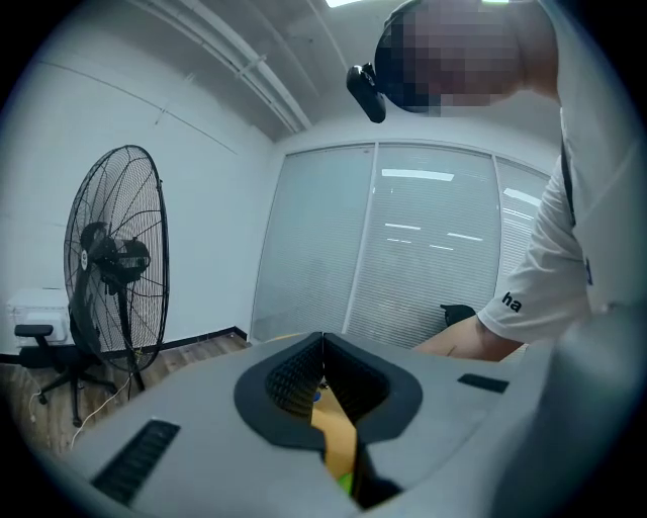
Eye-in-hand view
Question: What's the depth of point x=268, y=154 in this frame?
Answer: 65.7 in

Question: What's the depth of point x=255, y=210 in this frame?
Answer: 65.4 in

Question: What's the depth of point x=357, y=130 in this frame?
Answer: 50.2 in

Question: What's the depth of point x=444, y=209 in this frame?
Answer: 37.3 in

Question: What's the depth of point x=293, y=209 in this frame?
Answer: 59.7 in

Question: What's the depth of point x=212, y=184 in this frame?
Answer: 47.1 in

